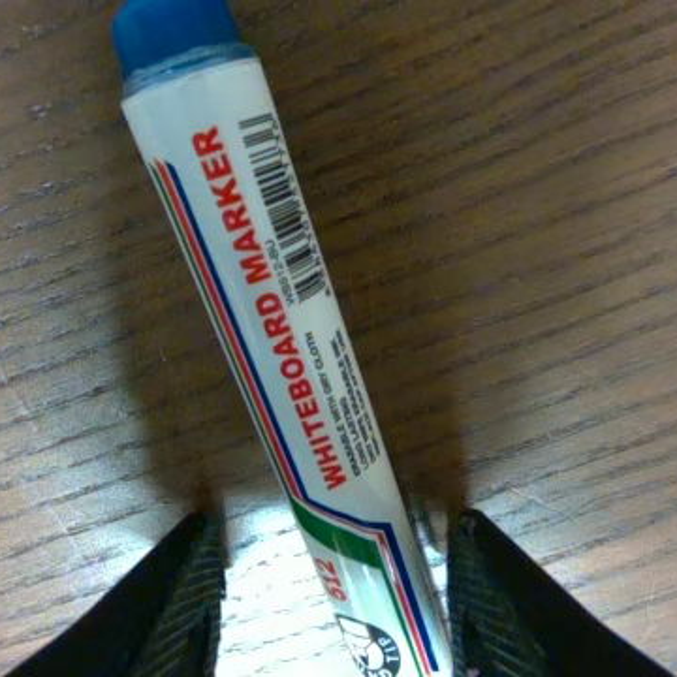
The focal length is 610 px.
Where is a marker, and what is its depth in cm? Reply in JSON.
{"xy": [198, 110], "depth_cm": 6.4}
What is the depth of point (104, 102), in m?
0.075
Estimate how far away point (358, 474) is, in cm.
7.9
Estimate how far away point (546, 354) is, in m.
0.088
